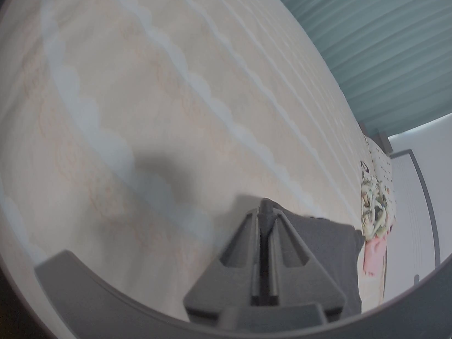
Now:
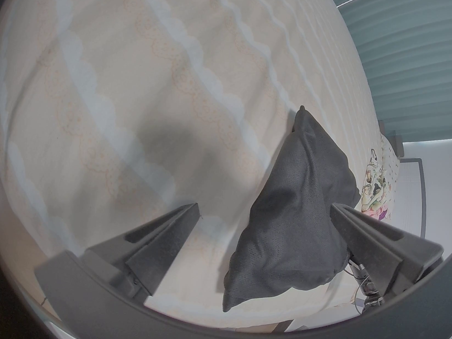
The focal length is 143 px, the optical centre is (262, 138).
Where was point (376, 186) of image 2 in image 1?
[377, 209]
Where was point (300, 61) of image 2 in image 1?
[210, 93]
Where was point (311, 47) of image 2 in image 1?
[244, 61]
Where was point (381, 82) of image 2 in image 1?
[353, 84]
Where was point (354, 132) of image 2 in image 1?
[338, 159]
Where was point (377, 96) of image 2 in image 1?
[352, 98]
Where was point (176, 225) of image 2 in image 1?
on the gripper
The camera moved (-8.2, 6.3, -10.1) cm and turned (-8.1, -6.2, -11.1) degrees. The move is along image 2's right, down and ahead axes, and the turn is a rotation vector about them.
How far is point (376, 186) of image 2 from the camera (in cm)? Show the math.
Same point in image 1: (377, 209)
Lens distortion: too large to triangulate
Estimated depth ~ 45.4 cm
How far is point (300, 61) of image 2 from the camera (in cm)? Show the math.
Same point in image 1: (210, 93)
Lens distortion: too large to triangulate
Estimated depth ~ 20.8 cm
